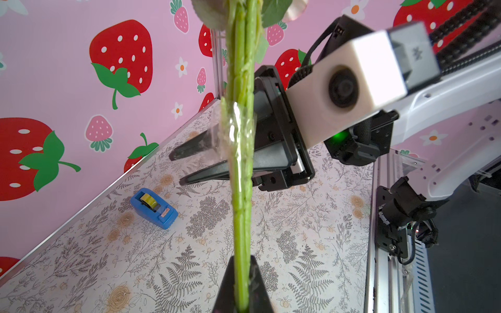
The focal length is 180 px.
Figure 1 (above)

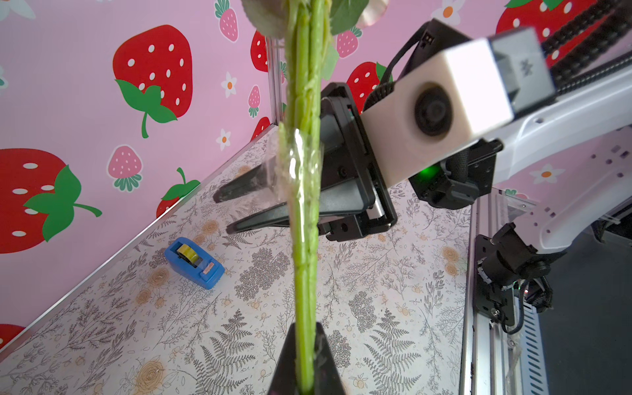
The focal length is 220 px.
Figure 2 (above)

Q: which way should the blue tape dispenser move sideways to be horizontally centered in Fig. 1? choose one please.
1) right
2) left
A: 1
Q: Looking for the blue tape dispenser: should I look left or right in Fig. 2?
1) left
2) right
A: 1
